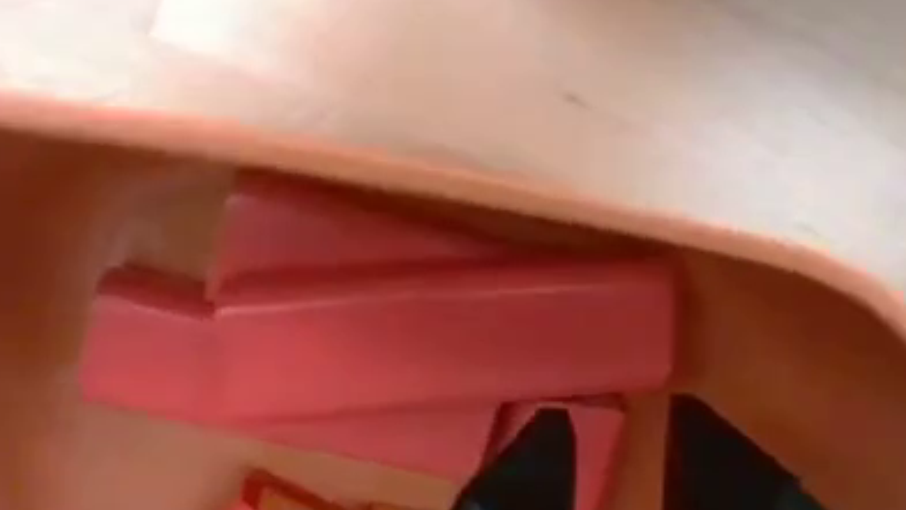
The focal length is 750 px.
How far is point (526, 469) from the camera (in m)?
0.082
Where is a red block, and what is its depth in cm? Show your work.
Pixel: (540, 331)
Endpoints: (224, 353), (672, 314)
Size in pixels = √((672 - 224)² + (353 - 314)²) = 450 px
Actual size ≈ 8.2 cm
Depth = focal length × actual size / size in pixels = 750 × 8.2 / 450 = 13.7 cm
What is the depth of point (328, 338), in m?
0.134
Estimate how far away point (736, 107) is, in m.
0.151
